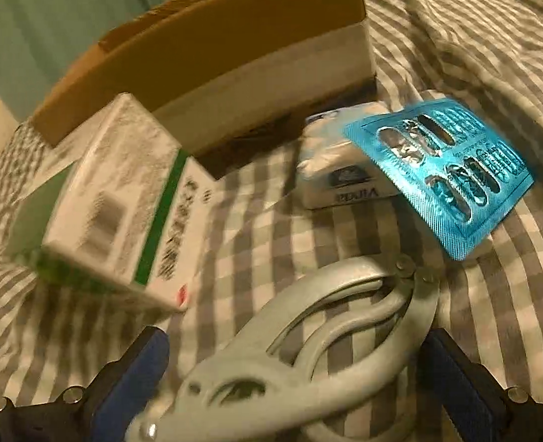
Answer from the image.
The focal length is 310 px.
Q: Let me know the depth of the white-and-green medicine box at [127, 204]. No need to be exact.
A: Roughly 12 cm from the viewpoint.
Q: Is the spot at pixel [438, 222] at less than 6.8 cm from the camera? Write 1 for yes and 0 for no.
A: 0
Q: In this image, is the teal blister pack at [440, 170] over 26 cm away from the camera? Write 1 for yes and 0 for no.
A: 0
